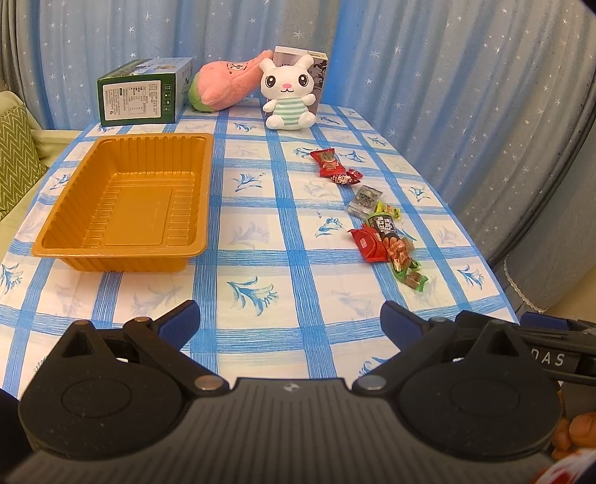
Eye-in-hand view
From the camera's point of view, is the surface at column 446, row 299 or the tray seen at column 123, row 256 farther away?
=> surface at column 446, row 299
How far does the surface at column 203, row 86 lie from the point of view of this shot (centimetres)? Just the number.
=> 59.5
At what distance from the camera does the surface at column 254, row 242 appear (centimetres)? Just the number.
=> 37.3
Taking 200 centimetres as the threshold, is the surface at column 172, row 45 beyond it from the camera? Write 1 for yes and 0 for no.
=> 0
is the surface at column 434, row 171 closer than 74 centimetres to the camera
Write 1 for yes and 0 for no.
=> 0
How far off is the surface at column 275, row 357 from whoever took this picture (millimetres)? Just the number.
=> 264
